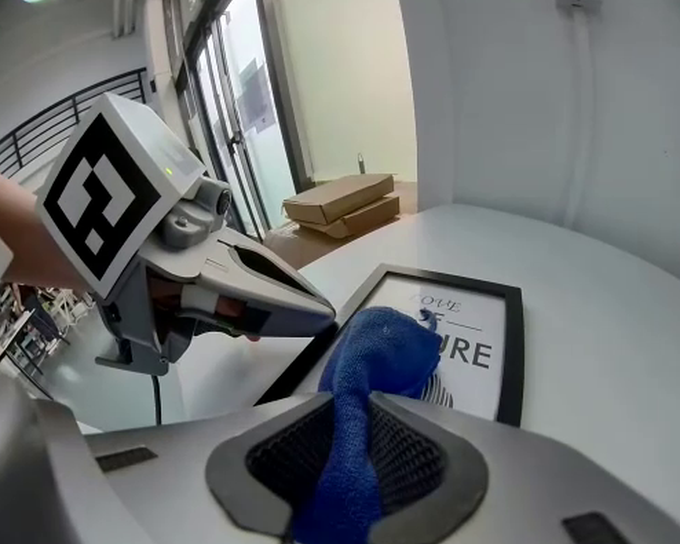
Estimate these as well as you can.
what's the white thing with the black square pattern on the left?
It's a cube with a fiducial marker on it, mounted on a gripper.
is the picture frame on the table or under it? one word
On
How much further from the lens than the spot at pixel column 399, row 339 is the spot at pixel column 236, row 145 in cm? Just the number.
145.9
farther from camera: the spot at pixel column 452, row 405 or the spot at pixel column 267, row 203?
spot at pixel column 267, row 203
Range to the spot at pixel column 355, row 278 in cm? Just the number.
24.8
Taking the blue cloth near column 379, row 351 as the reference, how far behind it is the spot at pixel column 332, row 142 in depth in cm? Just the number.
91.7
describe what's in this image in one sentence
A gripper holds a blue cloth over a black-framed print on a white table, with another handheld gripper on the left and cardboard boxes in the background.
